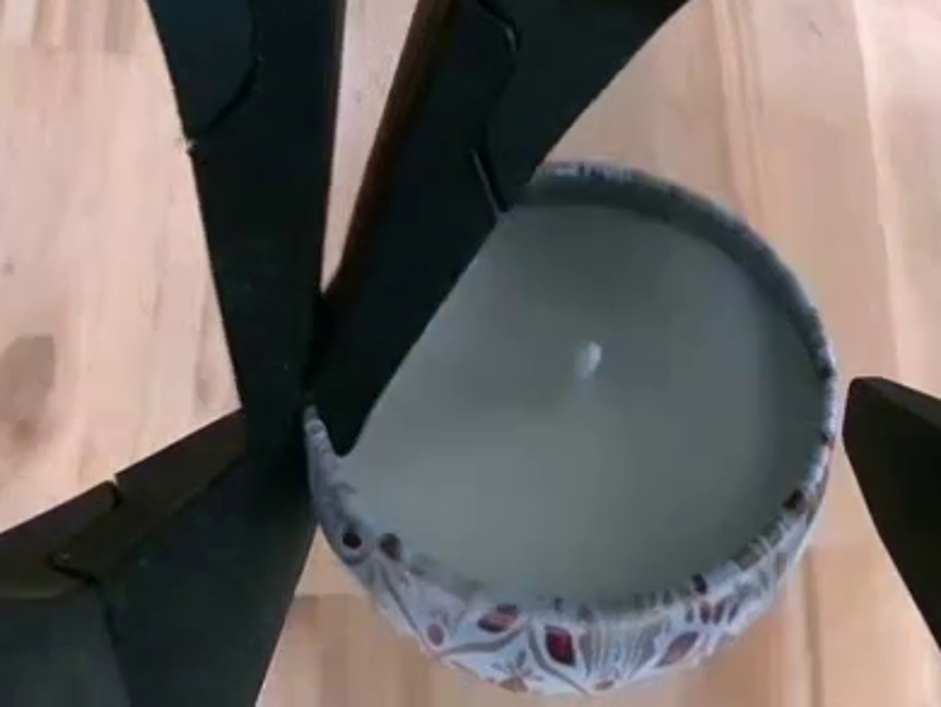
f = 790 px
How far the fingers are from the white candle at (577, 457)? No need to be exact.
~0.02 metres.

